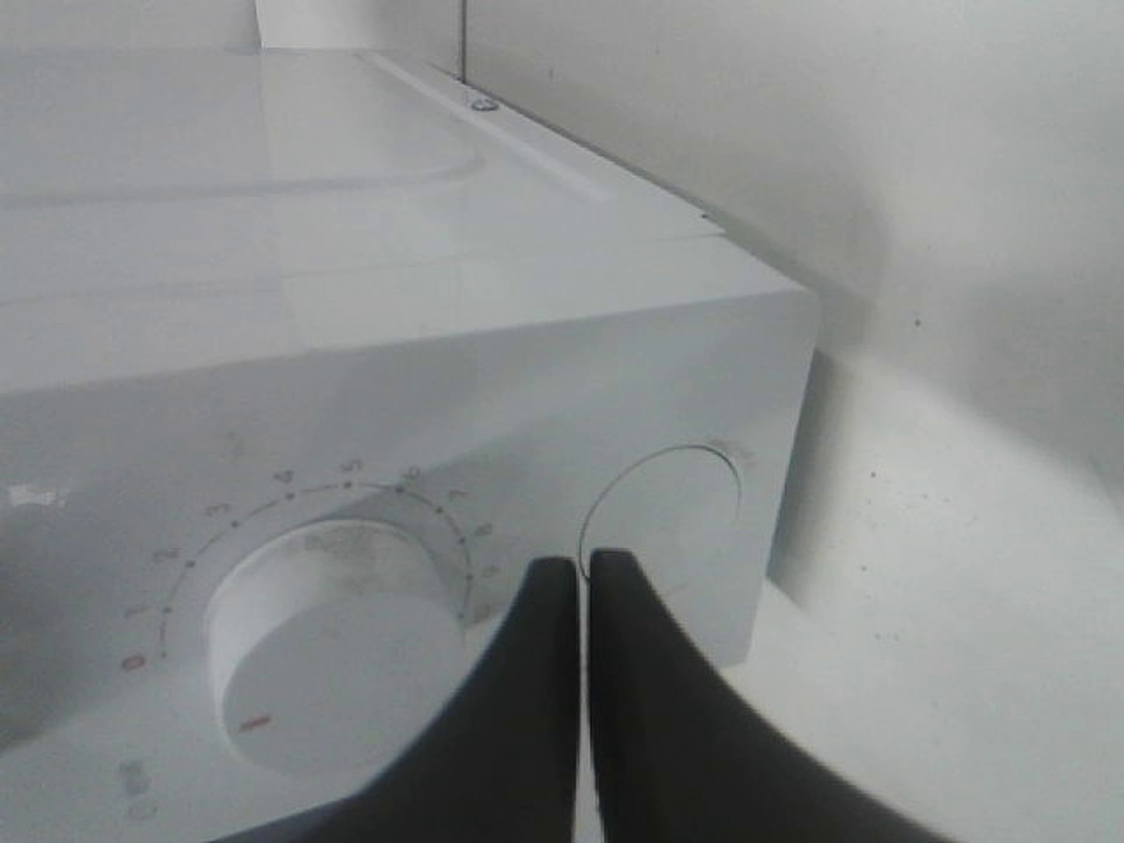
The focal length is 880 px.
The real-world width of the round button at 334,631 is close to thirty-four millimetres.
